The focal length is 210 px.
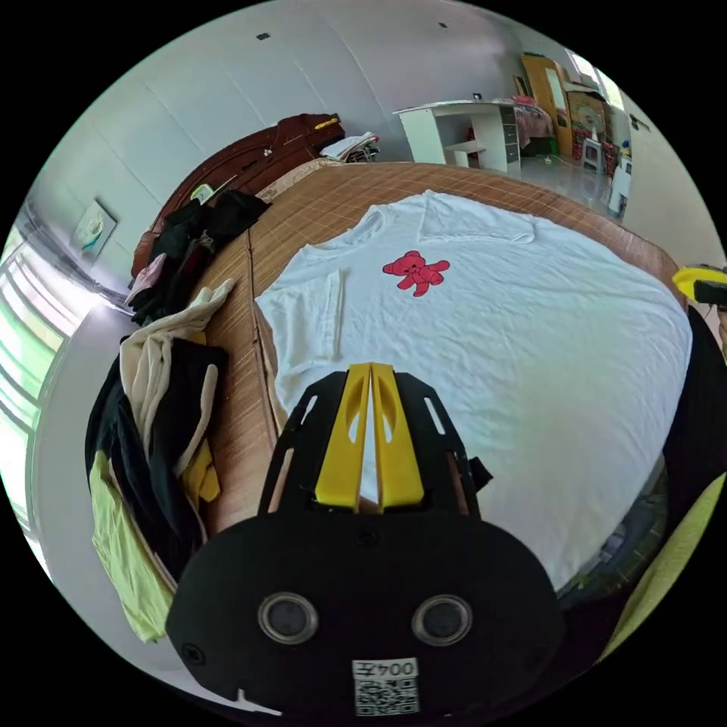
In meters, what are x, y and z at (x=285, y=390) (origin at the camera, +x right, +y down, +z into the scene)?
(-0.129, 0.033, 0.324)

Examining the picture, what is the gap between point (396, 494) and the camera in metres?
0.061

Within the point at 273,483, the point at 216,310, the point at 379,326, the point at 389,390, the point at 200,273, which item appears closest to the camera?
the point at 273,483

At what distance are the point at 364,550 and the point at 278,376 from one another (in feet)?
1.085

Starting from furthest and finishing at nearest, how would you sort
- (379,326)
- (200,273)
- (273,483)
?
1. (200,273)
2. (379,326)
3. (273,483)

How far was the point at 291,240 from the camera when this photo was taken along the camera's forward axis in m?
0.658

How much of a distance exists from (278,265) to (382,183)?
527mm

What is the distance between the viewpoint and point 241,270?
70.9 centimetres

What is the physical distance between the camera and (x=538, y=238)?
0.948 feet

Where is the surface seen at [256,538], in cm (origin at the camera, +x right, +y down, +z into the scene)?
(-3.0, 4.5, 4.2)

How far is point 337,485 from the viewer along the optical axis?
0.063 m

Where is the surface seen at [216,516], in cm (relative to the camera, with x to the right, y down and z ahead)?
(-27.7, 27.2, 27.9)

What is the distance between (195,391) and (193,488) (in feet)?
0.664

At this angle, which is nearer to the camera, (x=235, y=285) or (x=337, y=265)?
(x=337, y=265)

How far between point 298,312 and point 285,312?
38 mm

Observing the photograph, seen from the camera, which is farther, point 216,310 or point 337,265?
point 216,310

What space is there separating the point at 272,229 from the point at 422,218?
0.778 meters

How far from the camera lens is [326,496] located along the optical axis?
0.197ft

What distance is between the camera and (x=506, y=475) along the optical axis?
16.6cm

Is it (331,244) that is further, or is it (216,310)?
(216,310)

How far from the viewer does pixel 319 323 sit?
0.381m

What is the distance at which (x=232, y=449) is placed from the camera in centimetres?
33.6

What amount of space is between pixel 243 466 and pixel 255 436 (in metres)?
0.059
